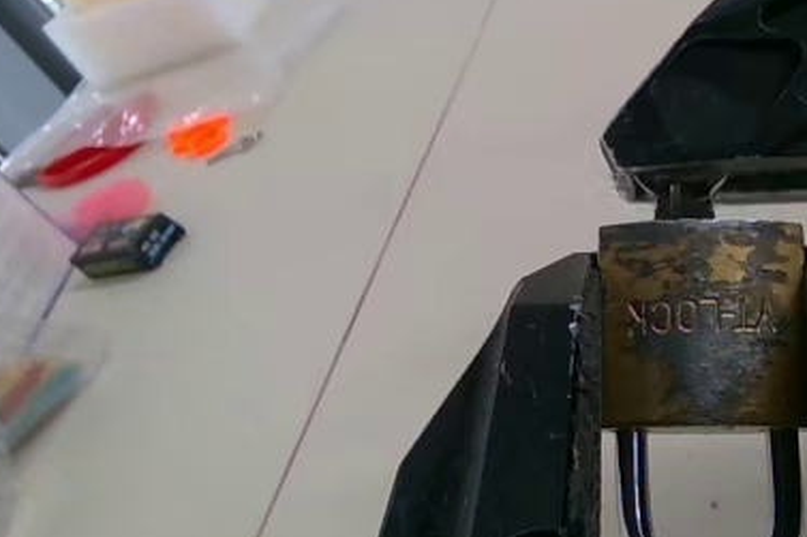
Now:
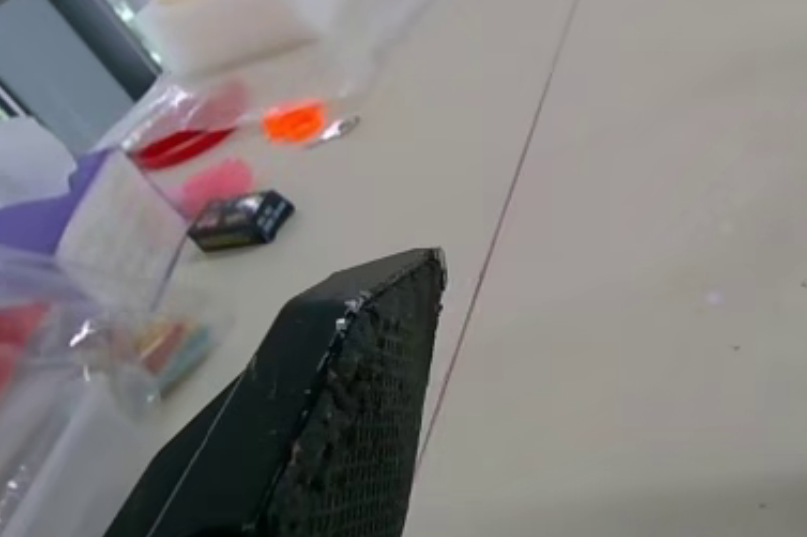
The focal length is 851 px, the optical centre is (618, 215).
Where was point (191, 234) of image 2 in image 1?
[75, 261]
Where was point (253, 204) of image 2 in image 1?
[139, 228]
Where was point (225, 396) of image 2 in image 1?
on the gripper
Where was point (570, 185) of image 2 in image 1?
[459, 207]
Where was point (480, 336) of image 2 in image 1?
[344, 379]
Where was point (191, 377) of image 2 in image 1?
[51, 422]
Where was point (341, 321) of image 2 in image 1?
on the gripper
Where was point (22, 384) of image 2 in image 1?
out of view
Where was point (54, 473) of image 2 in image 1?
out of view
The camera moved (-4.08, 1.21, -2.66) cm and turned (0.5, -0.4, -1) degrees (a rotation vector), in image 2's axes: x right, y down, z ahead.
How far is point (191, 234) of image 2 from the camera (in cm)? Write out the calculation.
Same point in image 1: (75, 261)
Lens distortion: too large to triangulate
Depth: about 43.9 cm
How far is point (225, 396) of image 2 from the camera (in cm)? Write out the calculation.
Same point in image 1: it moves with the camera, so can't triangulate
Depth: about 6.6 cm
